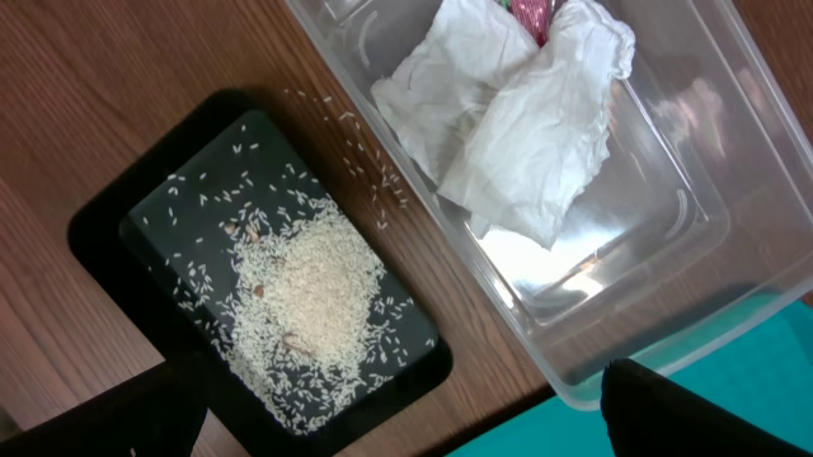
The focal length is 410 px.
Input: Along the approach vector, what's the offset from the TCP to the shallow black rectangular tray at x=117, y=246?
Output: About 0.23m along the axis.
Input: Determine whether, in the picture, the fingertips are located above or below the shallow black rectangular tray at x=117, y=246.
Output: In the picture, the fingertips are below the shallow black rectangular tray at x=117, y=246.
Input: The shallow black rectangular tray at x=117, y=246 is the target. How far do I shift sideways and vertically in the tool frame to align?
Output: Move 0.24m left and 0.09m down.
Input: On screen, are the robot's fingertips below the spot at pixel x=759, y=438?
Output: No.
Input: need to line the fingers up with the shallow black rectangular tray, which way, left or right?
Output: That's left.
